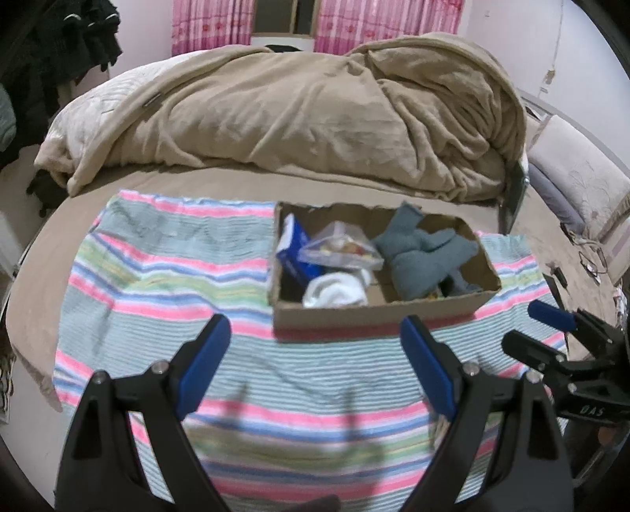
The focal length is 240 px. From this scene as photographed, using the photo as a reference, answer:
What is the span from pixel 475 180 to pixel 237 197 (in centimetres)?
53.2

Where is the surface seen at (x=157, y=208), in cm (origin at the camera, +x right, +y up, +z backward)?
(-22.1, 6.6, -28.7)

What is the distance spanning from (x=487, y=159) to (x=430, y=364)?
0.621m

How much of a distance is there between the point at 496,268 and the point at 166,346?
50.0 centimetres

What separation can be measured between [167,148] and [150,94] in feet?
0.443

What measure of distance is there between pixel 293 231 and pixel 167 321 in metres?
0.168

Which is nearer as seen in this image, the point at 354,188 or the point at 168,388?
the point at 168,388

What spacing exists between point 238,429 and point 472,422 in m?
0.171

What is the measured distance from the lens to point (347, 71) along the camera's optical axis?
52.5 cm

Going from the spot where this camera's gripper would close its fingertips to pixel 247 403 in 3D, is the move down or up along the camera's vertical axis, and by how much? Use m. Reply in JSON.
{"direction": "down", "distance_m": 0.089}

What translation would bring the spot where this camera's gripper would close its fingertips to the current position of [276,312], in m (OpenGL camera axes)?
(-0.030, -0.011, -0.059)

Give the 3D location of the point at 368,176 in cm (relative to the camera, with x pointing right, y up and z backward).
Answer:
(11.3, 16.2, -46.9)

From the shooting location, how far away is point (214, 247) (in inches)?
11.89

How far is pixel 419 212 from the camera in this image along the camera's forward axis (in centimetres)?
24.0

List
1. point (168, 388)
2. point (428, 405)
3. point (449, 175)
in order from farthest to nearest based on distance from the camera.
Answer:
point (449, 175)
point (428, 405)
point (168, 388)

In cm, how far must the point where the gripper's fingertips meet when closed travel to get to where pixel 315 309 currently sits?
5.3

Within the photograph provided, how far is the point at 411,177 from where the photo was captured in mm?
450

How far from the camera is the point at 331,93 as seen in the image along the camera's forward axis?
39.8 cm

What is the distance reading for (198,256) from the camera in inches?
11.38

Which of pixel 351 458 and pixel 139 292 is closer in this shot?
pixel 351 458

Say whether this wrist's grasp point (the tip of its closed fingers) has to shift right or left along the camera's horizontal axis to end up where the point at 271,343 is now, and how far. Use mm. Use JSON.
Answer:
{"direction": "left", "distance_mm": 40}

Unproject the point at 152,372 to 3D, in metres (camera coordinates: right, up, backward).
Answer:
(-0.059, -0.043, -0.066)

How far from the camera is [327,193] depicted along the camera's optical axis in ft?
1.432

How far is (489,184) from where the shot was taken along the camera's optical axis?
479mm

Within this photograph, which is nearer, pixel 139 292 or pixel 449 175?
pixel 139 292

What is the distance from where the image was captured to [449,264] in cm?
22.4

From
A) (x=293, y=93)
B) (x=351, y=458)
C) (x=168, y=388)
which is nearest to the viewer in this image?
(x=168, y=388)
